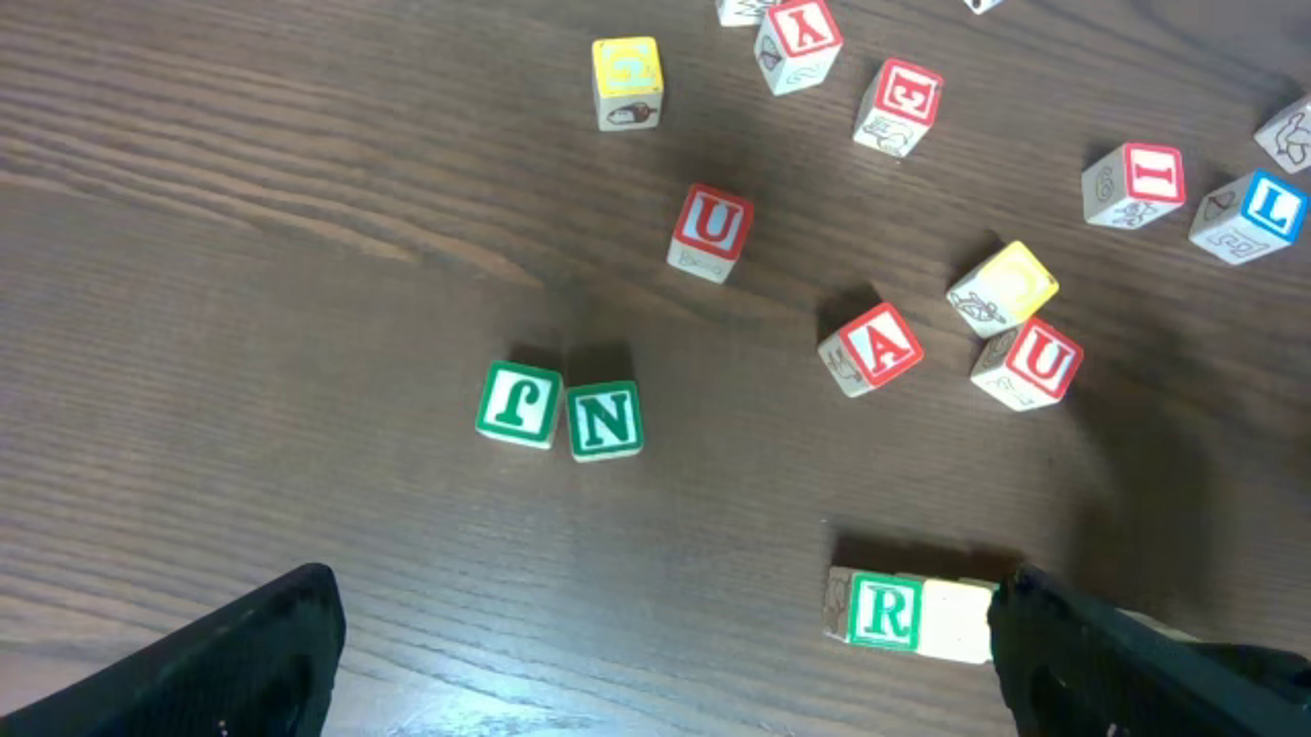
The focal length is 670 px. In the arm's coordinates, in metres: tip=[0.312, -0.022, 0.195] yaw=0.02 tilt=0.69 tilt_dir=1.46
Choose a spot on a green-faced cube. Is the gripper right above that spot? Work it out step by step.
Green-faced cube: pixel (521, 392)
Going straight down, the gripper lands at: (604, 551)
Error right in the image ≈ -0.038 m
Error up in the image ≈ 0.064 m
Image right, in the arm's axes = (cos(yaw), sin(yaw)) = (cos(0.02), sin(0.02)) = (1.000, 0.020)
Image up, in the arm's axes = (-sin(yaw), cos(yaw)) = (-0.020, 1.000)
Move = error right × image right + error up × image up = -0.038 × (1.000, 0.020) + 0.064 × (-0.020, 1.000) = (-0.039, 0.063) m
Target = tip + move = (0.312, -0.022) + (-0.039, 0.063) = (0.273, 0.041) m
Length of the move = √((-0.039)² + 0.063²) = 0.074 m
Lined up (within 0.02 m)? 0.074 ≥ 0.02, so no
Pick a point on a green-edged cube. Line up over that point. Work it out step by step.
Green-edged cube: pixel (871, 600)
Going straight down, the gripper lands at: (604, 551)
Error right in the image ≈ 0.107 m
Error up in the image ≈ -0.017 m
Image right, in the arm's axes = (cos(yaw), sin(yaw)) = (cos(0.02), sin(0.02)) = (1.000, 0.020)
Image up, in the arm's axes = (-sin(yaw), cos(yaw)) = (-0.020, 1.000)
Move = error right × image right + error up × image up = 0.107 × (1.000, 0.020) + (-0.017) × (-0.020, 1.000) = (0.107, -0.015) m
Target = tip + move = (0.312, -0.022) + (0.107, -0.015) = (0.419, -0.037) m
Length of the move = √(0.107² + (-0.015)²) = 0.108 m
Already lined up (within 0.02 m)? 0.108 ≥ 0.02, so no
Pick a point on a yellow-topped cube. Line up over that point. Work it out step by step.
Yellow-topped cube: pixel (625, 72)
Going straight down, the gripper lands at: (604, 551)
Error right in the image ≈ 0.001 m
Error up in the image ≈ 0.215 m
Image right, in the arm's axes = (cos(yaw), sin(yaw)) = (cos(0.02), sin(0.02)) = (1.000, 0.020)
Image up, in the arm's axes = (-sin(yaw), cos(yaw)) = (-0.020, 1.000)
Move = error right × image right + error up × image up = 0.001 × (1.000, 0.020) + 0.215 × (-0.020, 1.000) = (-0.003, 0.215) m
Target = tip + move = (0.312, -0.022) + (-0.003, 0.215) = (0.309, 0.193) m
Length of the move = √((-0.003)² + 0.215²) = 0.215 m
Already lined up (within 0.02 m)? 0.215 ≥ 0.02, so no
